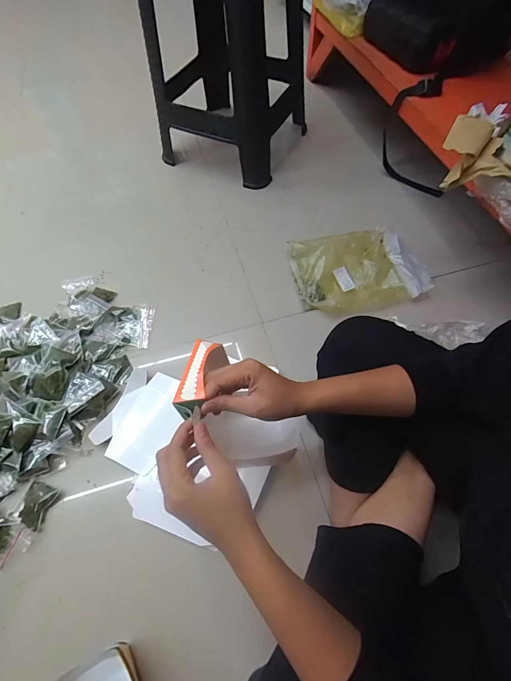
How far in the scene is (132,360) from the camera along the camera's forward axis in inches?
26.66

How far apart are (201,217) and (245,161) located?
0.201m

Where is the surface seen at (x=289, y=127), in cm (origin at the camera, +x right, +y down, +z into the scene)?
(10.6, -66.7, 100.8)

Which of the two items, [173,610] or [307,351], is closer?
[173,610]

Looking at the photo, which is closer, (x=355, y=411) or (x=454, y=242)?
(x=355, y=411)

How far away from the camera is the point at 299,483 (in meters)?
0.555

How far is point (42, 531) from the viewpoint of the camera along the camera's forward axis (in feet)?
1.749

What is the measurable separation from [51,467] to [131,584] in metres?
0.240

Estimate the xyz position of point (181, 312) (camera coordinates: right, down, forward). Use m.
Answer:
(-0.174, -0.066, 0.750)

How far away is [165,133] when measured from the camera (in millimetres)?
935

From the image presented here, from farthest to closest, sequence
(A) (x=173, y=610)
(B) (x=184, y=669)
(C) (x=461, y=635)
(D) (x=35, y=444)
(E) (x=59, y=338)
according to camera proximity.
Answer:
(E) (x=59, y=338)
(D) (x=35, y=444)
(A) (x=173, y=610)
(B) (x=184, y=669)
(C) (x=461, y=635)

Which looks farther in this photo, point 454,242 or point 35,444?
point 454,242

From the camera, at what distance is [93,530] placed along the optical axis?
56.1 centimetres

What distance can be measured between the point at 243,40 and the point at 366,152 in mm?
441

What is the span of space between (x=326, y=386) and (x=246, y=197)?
749mm

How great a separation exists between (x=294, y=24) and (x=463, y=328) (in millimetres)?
871

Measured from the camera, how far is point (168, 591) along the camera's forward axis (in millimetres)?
530

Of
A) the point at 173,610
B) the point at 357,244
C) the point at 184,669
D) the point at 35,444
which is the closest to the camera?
the point at 184,669

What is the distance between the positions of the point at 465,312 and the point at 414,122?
468 mm

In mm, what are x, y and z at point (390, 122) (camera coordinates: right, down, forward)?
(346, -561, 827)

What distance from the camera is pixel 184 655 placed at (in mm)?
460

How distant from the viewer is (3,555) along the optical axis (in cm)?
51.7

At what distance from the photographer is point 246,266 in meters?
0.801
